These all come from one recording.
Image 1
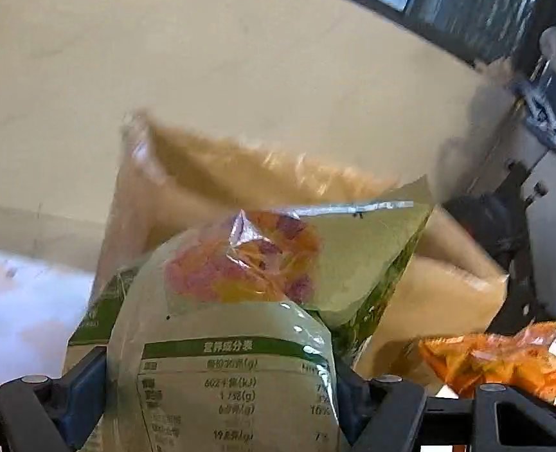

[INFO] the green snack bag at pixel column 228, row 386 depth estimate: 0.10 meters
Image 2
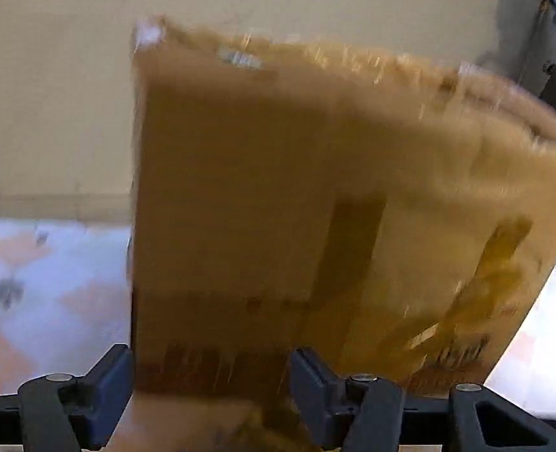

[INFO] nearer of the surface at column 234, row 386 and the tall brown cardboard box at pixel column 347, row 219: the tall brown cardboard box at pixel column 347, row 219
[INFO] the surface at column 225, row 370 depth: 0.30 meters
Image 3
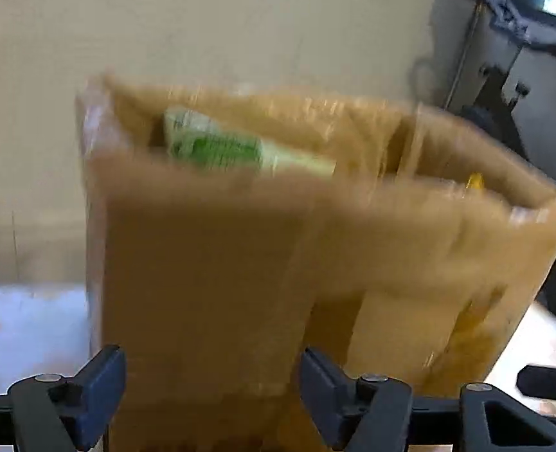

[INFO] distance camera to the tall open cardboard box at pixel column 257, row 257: 0.21 meters
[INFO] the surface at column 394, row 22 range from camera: 1.63 meters
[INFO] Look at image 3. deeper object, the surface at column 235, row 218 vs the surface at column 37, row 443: the surface at column 235, row 218
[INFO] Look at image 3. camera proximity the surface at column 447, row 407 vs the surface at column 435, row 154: the surface at column 447, row 407
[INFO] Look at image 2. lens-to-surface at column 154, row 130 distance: 0.21 meters
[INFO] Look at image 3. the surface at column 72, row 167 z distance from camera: 1.33 meters
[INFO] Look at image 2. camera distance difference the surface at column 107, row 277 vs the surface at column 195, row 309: 0.14 meters
